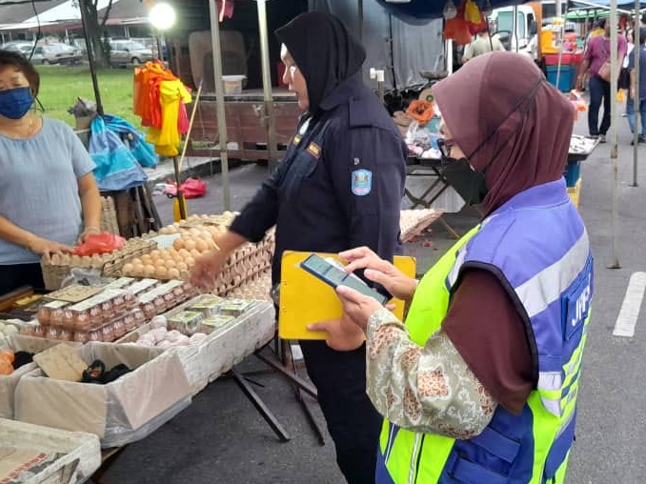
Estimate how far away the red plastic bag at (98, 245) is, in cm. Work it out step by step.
Edge pixels: (71, 251), (125, 241)
Real span: about 31.1 cm
Span in the image = sqrt((125 - 71)^2 + (251 - 241)^2) = 55 px
Focal length: about 730 px
Depth = focal length * real span / span in the image = 730 * 31.1 / 55 = 412.8 cm
